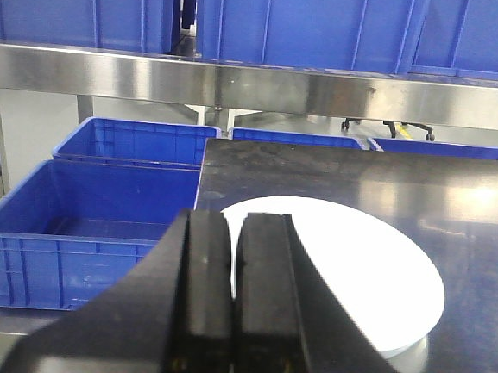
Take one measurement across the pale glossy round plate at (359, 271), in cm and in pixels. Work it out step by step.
Physical span ~ 17.5 cm
Edges: (255, 199), (435, 324)
Span in the image = sqrt((435 - 255)**2 + (324 - 199)**2) = 219 px
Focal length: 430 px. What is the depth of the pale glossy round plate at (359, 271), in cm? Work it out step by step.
Depth = focal length * physical span / span in the image = 430 * 17.5 / 219 = 34.4 cm
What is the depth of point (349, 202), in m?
0.46
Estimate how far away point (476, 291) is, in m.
0.34
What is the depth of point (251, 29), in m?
0.59
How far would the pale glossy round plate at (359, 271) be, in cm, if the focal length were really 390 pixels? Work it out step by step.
Depth = focal length * physical span / span in the image = 390 * 17.5 / 219 = 31.2 cm
